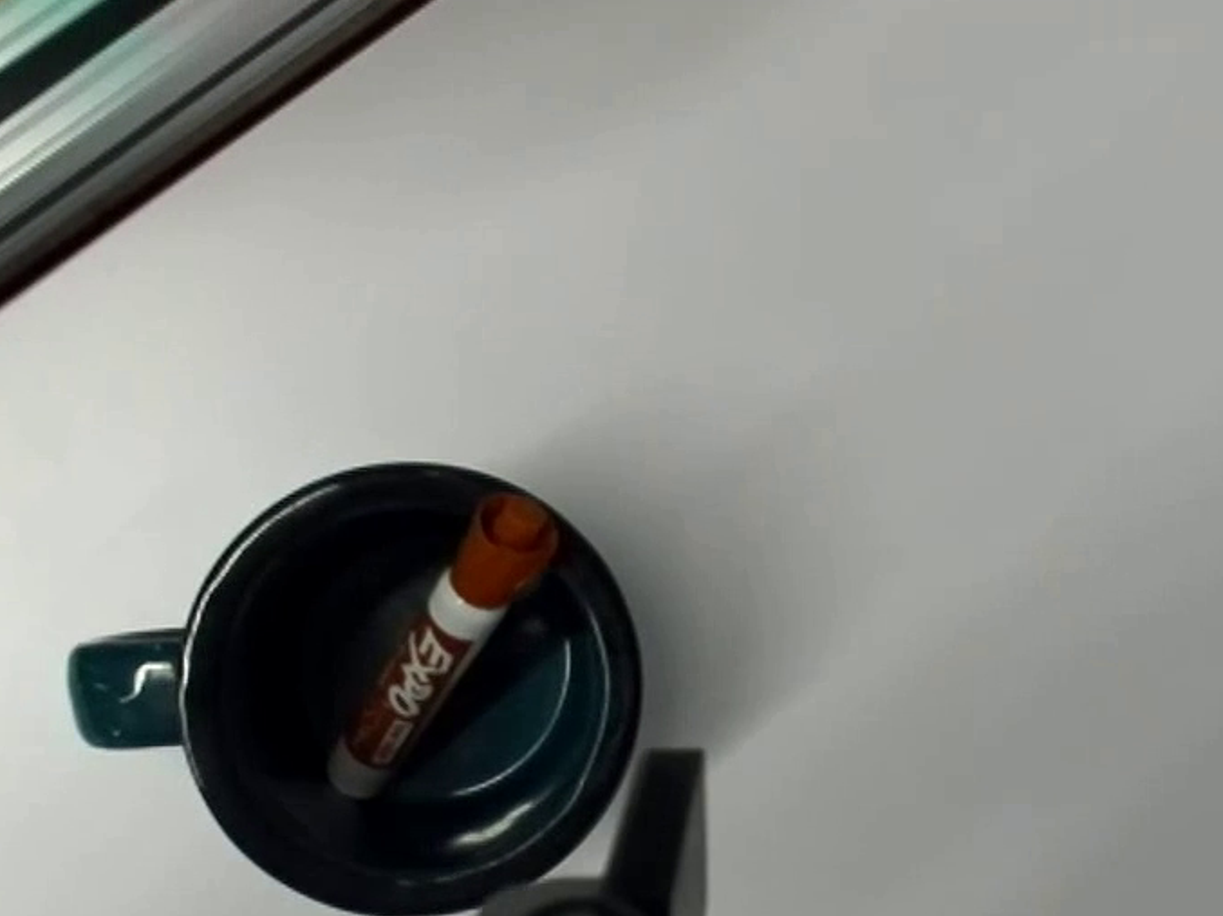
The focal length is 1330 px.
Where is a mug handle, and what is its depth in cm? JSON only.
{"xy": [130, 691], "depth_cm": 30.4}
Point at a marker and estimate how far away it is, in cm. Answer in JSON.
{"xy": [438, 654], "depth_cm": 31.7}
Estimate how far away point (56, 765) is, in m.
0.371
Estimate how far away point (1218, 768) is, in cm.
45.5
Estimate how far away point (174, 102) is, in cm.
34.2
